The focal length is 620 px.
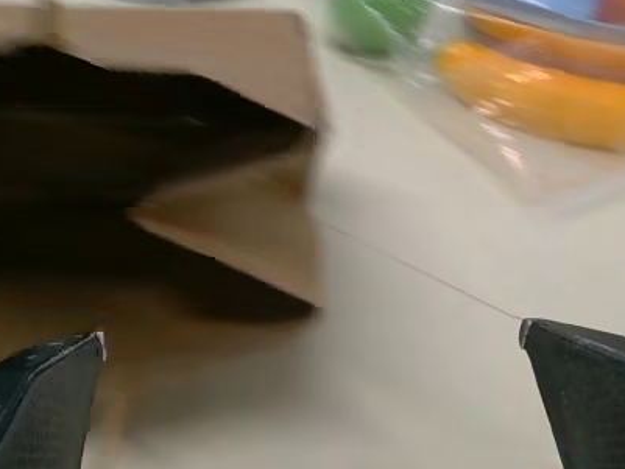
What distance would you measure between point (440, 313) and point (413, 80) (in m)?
0.24

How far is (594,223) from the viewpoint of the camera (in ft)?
1.16

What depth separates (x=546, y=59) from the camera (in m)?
0.41

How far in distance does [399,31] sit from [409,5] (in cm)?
1.9

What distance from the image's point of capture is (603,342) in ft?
0.28

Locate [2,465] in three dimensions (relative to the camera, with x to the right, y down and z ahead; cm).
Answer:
(-3.2, 2.4, 6.0)

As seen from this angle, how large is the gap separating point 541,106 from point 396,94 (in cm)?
10.0

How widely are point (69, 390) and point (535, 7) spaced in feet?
1.42

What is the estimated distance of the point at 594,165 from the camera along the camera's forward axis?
0.40 meters

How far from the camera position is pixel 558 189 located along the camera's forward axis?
14.79 inches

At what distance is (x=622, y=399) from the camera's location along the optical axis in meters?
0.08

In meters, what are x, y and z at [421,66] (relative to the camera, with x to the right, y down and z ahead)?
(0.078, -0.121, 0.461)

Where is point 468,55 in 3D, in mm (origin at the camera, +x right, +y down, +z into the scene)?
(106, -122, 441)

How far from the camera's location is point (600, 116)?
1.317 ft

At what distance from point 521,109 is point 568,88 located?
3.0cm

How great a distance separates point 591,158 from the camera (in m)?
0.40

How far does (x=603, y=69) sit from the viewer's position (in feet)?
1.32
